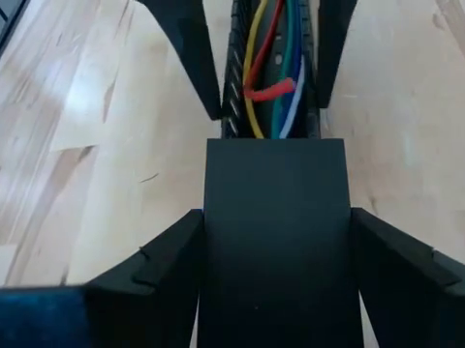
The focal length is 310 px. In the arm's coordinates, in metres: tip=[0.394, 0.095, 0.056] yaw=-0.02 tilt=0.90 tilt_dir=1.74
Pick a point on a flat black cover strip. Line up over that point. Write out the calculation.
Flat black cover strip: at (274, 222)
Going straight down, the gripper lands at: (281, 226)
Offset right in the picture ~ -0.001 m
Offset up in the picture ~ -0.003 m
Picture right, in the arm's axes = (cos(yaw), sin(yaw)) = (cos(-0.02), sin(-0.02)) = (1.000, -0.020)
Picture up, in the arm's axes = (-sin(yaw), cos(yaw)) = (0.020, 1.000)
Move = offset right * picture right + offset up * picture up = -0.001 * (1.000, -0.020) + (-0.003) * (0.020, 1.000) = (-0.001, -0.003) m
Goal = tip + move = (0.394, 0.095) + (-0.001, -0.003) = (0.393, 0.092) m
Length of the move = sqrt((-0.001)**2 + (-0.003)**2) = 0.003 m
Lined up already (within 0.02 m)? 0.003 < 0.02, so yes
